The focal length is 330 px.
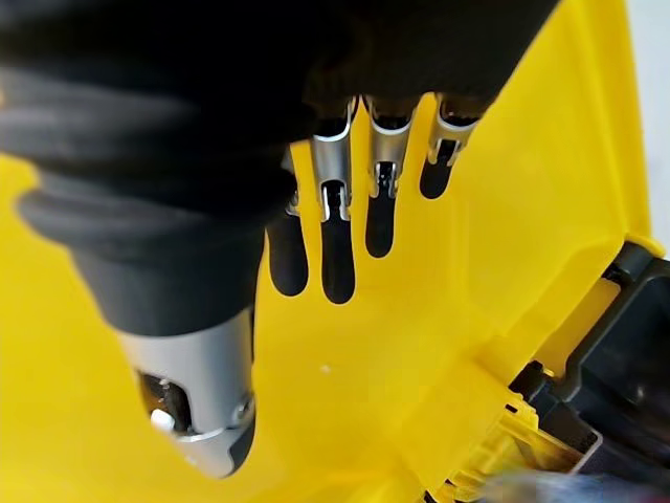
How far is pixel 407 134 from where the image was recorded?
0.128 metres

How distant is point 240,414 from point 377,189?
117mm

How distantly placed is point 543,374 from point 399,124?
9.98 inches

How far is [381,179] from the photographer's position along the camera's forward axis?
0.148 metres

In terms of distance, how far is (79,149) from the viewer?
45mm

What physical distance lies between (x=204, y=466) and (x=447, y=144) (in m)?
0.134

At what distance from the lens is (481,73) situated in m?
0.065

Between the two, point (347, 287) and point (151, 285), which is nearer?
point (151, 285)

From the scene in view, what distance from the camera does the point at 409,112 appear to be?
0.115 meters

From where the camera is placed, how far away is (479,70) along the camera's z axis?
6.4 cm

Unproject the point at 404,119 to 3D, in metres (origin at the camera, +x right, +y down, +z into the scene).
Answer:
(0.030, -0.052, 0.118)

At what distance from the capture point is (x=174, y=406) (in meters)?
0.061

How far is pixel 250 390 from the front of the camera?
0.239 feet

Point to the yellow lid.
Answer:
[503, 263]

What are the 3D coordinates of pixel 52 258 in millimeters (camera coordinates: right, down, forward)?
(-104, -4, 130)

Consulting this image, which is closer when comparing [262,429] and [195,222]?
[195,222]

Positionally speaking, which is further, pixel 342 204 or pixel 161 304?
pixel 342 204
